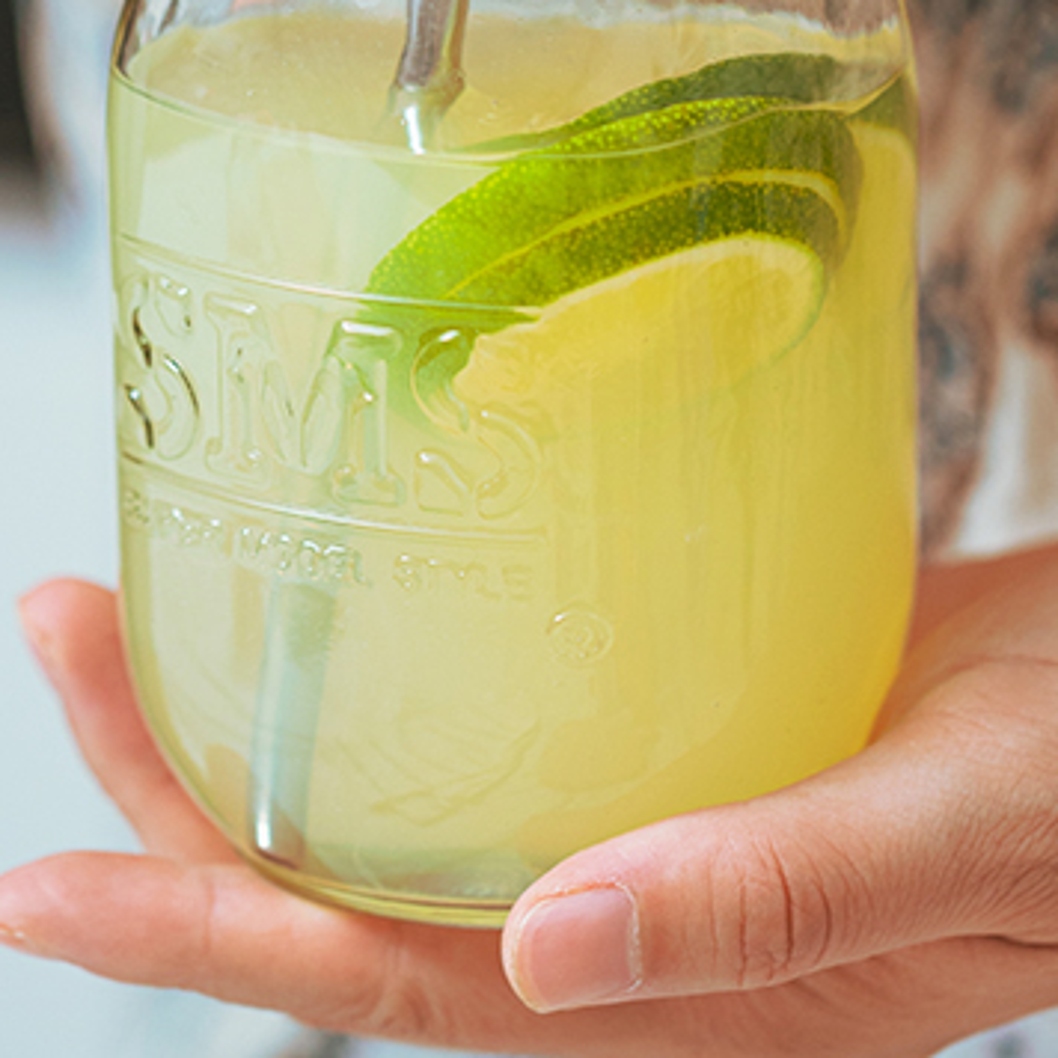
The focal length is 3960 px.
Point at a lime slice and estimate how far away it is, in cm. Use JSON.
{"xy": [631, 203], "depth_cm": 39.0}
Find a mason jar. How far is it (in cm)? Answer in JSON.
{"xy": [515, 224], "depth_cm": 38.7}
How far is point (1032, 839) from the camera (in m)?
0.416
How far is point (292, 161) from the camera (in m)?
0.399
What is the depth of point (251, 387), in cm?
40.8
